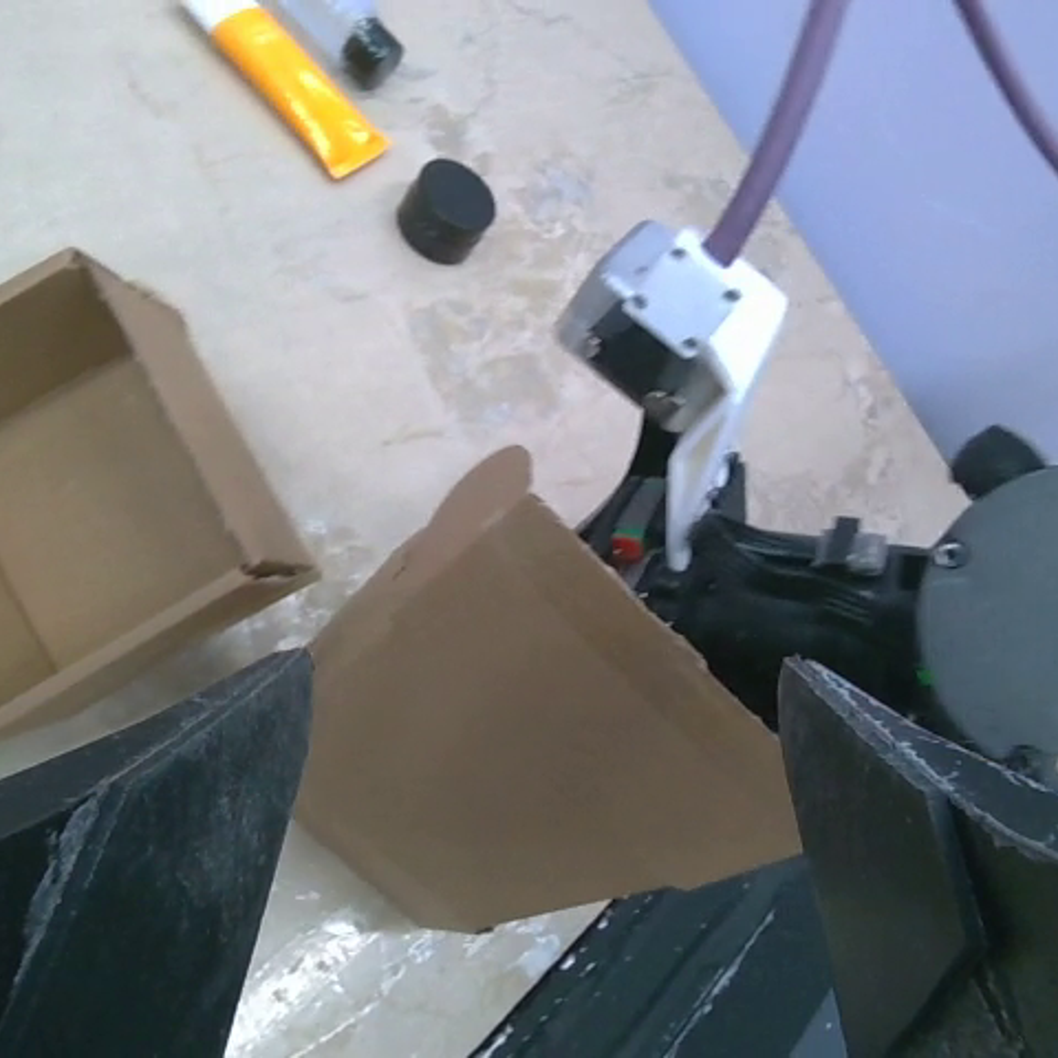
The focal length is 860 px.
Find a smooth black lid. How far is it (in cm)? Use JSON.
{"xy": [448, 208], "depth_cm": 44.5}
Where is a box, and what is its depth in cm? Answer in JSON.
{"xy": [76, 508], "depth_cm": 30.4}
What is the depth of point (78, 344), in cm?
28.2
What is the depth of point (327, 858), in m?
0.33
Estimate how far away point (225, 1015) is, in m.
0.11
